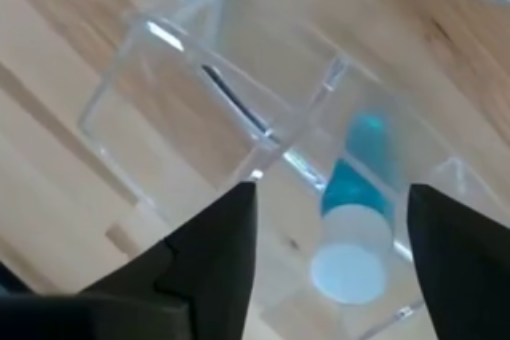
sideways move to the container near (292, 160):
0.009 m left
